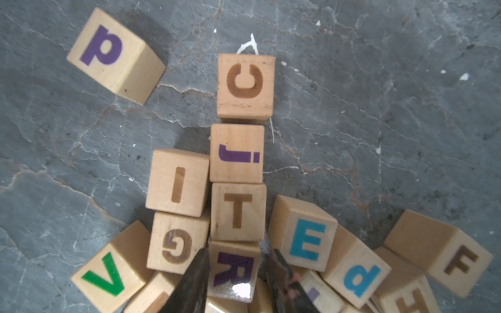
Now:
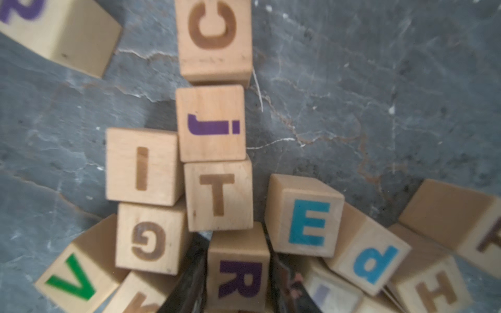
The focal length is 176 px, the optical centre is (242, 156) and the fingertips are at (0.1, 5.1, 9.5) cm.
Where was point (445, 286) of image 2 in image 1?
[419, 302]
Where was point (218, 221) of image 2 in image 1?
[236, 233]
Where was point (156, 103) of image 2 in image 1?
[186, 128]
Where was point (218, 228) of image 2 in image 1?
[235, 238]
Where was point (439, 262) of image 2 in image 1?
[414, 281]
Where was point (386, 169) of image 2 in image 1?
[373, 198]
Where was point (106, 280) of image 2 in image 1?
[134, 278]
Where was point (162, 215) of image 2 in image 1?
[190, 224]
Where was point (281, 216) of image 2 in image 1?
[286, 232]
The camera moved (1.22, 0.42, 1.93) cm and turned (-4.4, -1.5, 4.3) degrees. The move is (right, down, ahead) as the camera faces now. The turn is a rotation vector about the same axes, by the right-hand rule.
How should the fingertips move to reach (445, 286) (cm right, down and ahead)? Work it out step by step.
In image 1: (419, 302)
Lens distortion: small
Without the rotation = (419, 302) rotated by (4.4, 1.5, -4.3) degrees = (428, 271)
Parallax in x = 428 - 445 = -17 px
Pixels from centre = 428 - 242 = 186 px
Depth = (focal length * move right - pixels from centre * move ahead) / parallax = (176 * 1.22 - 186 * 1.93) / (-17) = (214.72 - 358.98) / (-17) = -144.26 / (-17) = 8.5 cm
Right of the camera: about 9.8 cm
Down from the camera: about 5.8 cm
From the fingertips = (right, down, depth) - fingertips = (9.8, 5.8, 8.5) - (0.1, 5.1, 9.5) = (9.7, 0.7, -1.0) cm
Between the fingers? no
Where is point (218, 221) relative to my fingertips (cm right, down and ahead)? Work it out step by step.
In image 1: (236, 233)
Lens distortion: small
Without the rotation = (236, 233) rotated by (4.4, 1.5, -4.3) degrees = (246, 217)
Parallax in x = 246 - 218 = 28 px
Pixels from centre = 246 - 242 = 4 px
Depth = (focal length * move right - pixels from centre * move ahead) / parallax = (176 * 1.22 - 4 * 1.93) / 28 = (214.72 - 7.72) / 28 = 207 / 28 = 7.4 cm
Right of the camera: about -1.0 cm
Down from the camera: about 2.5 cm
From the fingertips = (right, down, depth) - fingertips = (-1.0, 2.5, 7.4) - (0.1, 5.1, 9.5) = (-1.1, -2.6, -2.1) cm
Between the fingers? no
